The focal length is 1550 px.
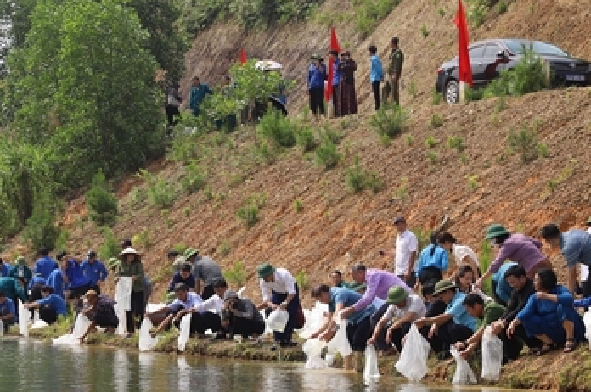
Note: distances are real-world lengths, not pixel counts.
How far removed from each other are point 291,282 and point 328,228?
7714 mm

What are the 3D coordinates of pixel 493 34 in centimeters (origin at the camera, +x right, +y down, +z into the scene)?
(524, -427, 4179)

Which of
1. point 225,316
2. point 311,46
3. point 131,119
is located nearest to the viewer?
point 225,316

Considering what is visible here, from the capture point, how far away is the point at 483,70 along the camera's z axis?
35225 mm

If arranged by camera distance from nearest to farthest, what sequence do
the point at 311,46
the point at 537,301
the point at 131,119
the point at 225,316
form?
the point at 537,301, the point at 225,316, the point at 131,119, the point at 311,46

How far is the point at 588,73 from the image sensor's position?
33.4 m

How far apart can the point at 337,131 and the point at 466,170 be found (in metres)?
7.59

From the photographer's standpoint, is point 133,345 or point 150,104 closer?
point 133,345

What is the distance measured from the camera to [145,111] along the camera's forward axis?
1822 inches

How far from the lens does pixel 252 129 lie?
42262 millimetres

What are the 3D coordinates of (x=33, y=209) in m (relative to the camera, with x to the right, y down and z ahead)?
(-7.75, 0.39, 45.65)

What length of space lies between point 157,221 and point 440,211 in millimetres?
12726

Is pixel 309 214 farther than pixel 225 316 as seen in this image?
Yes

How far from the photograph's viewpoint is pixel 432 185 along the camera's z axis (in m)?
30.4

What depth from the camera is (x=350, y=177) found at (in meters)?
32.6

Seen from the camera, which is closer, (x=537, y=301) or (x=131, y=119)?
(x=537, y=301)

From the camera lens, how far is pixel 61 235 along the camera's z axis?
140 ft

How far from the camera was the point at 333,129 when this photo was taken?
37.4m

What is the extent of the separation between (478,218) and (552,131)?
255 centimetres

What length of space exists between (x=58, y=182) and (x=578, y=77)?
60.4ft

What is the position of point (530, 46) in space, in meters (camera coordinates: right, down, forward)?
(4.95, -3.14, 33.21)

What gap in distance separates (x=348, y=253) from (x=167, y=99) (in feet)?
64.1

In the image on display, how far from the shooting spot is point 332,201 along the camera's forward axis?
109 feet
